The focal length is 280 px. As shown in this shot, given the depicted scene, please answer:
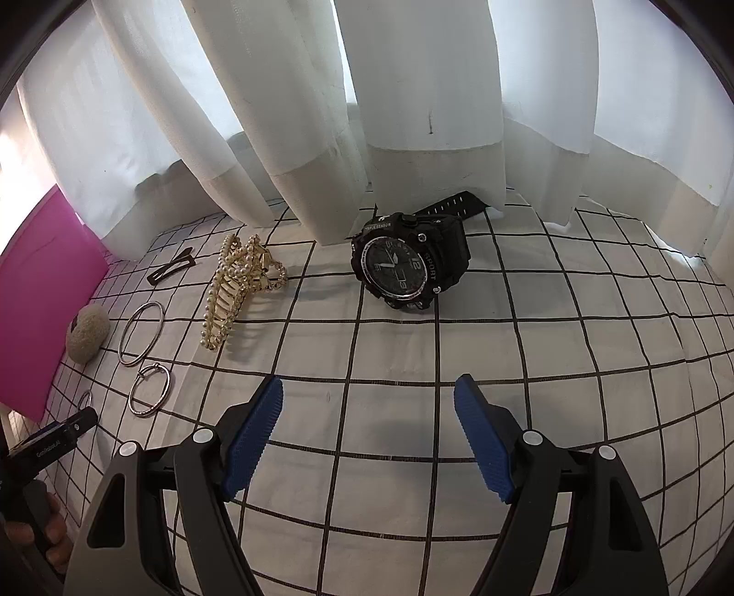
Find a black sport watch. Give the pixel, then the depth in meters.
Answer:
(411, 266), 0.145 meters

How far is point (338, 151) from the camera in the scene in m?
0.182

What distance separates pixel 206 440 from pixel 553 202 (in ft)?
0.825

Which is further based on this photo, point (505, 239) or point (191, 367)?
point (505, 239)

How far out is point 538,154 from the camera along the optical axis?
0.162 meters

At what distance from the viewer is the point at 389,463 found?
0.119m

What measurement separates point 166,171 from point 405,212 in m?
0.306

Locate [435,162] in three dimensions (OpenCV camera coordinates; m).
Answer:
(0.040, -0.092, 0.152)

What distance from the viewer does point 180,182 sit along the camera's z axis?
0.269 metres

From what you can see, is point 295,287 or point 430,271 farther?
point 295,287

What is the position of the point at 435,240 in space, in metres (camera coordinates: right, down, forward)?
(0.032, -0.035, 0.131)

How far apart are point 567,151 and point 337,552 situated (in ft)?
0.891

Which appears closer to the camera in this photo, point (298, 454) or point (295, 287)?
point (298, 454)

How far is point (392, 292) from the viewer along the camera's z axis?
16.0cm

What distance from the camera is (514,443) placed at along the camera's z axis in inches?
2.80

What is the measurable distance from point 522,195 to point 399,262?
0.159 m

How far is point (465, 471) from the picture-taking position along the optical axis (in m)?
0.110

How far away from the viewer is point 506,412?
8.5 centimetres
